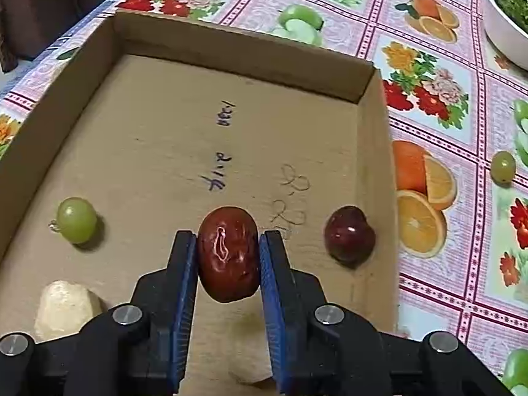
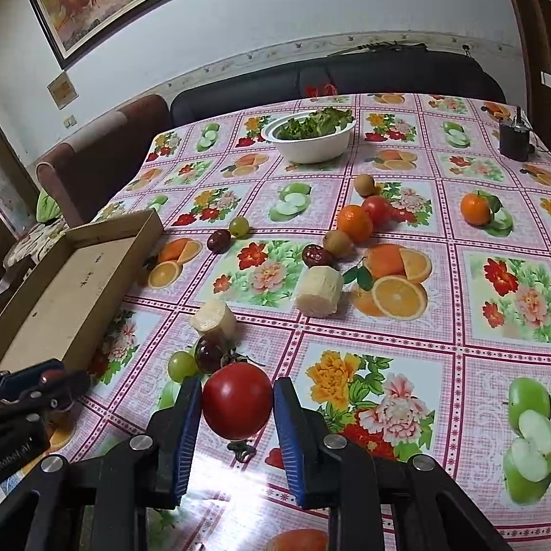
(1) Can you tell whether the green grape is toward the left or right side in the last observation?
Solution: Left.
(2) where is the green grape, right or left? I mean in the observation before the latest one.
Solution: Left.
